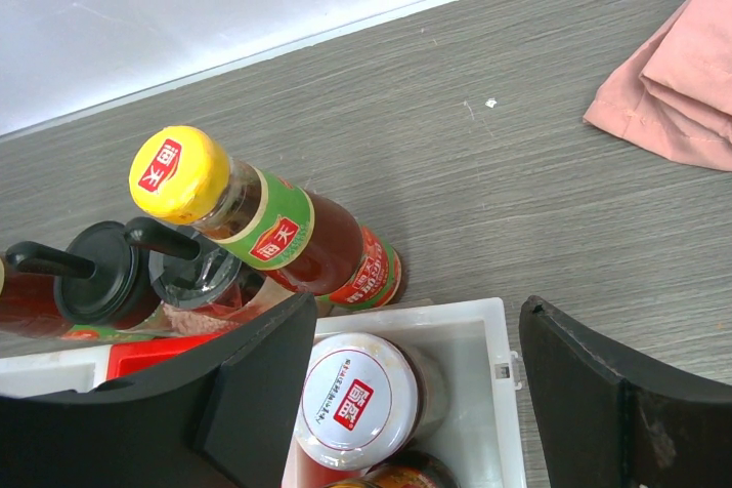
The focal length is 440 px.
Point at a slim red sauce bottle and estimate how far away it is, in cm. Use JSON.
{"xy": [293, 235], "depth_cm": 18.9}
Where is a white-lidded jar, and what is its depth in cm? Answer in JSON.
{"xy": [375, 397], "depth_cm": 19.9}
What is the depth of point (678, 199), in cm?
28.0
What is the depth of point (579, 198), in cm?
29.7
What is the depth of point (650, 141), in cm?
28.9
